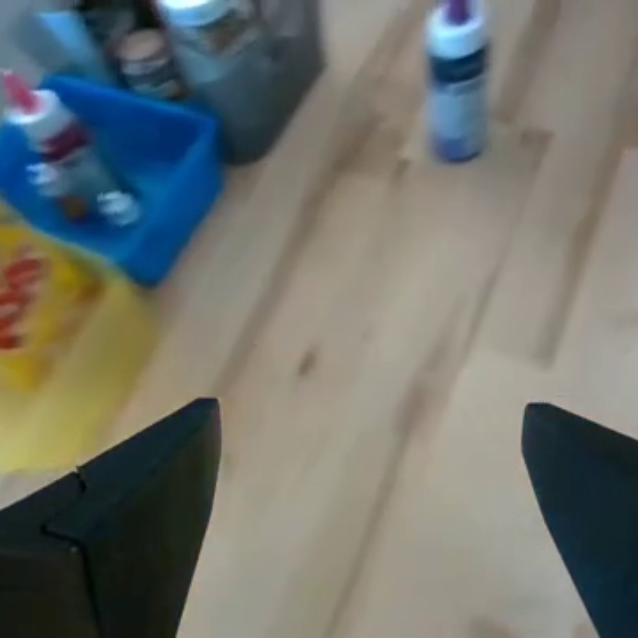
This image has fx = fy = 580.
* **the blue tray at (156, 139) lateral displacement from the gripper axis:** 12.6 cm to the left
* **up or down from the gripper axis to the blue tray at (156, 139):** up
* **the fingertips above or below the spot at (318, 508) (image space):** above
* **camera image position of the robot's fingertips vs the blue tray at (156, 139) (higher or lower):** lower
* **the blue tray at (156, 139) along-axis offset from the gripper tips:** 32.3 cm
